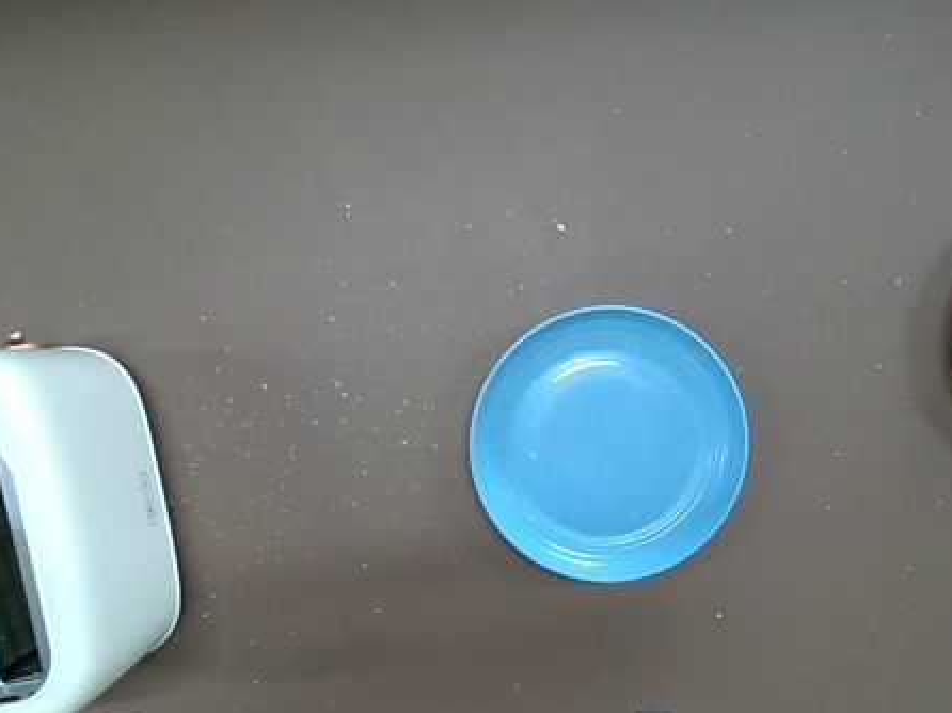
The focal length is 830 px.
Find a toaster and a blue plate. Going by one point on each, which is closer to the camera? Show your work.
Toaster: at (22, 440), depth ≈ 45.3 cm
Blue plate: at (611, 436), depth ≈ 60.2 cm
Depths: 45.3 < 60.2
Answer: toaster
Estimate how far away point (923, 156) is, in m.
0.594
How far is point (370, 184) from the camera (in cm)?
60.0
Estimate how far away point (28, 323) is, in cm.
60.9
